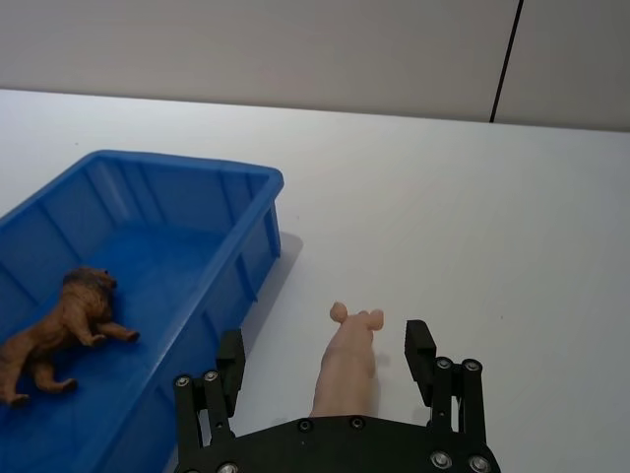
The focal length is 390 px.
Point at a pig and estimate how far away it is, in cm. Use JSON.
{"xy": [349, 368], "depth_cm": 19.6}
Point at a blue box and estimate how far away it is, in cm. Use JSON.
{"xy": [188, 163], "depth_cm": 30.2}
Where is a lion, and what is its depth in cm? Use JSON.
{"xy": [59, 330], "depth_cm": 24.5}
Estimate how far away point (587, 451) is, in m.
0.20
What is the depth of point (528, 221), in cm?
32.5
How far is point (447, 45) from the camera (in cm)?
41.1
